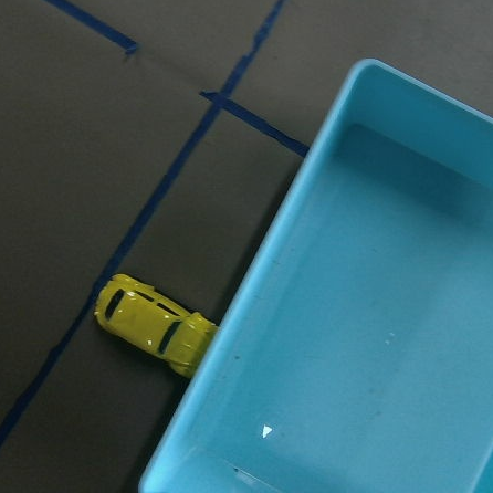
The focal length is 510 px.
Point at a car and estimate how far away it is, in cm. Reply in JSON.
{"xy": [130, 311], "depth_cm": 39.2}
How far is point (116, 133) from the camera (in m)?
0.446
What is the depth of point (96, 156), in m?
0.444
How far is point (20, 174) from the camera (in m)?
0.444
